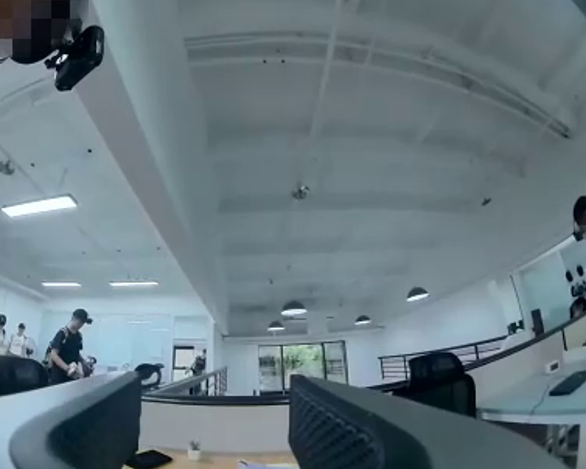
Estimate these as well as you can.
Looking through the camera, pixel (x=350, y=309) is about 7.00 m away.
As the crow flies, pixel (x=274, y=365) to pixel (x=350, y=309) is 2.80 m.
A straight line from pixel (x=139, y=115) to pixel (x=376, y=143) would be 3.02 m long.
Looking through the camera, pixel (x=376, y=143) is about 3.19 m away.
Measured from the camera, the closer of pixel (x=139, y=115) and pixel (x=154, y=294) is pixel (x=139, y=115).
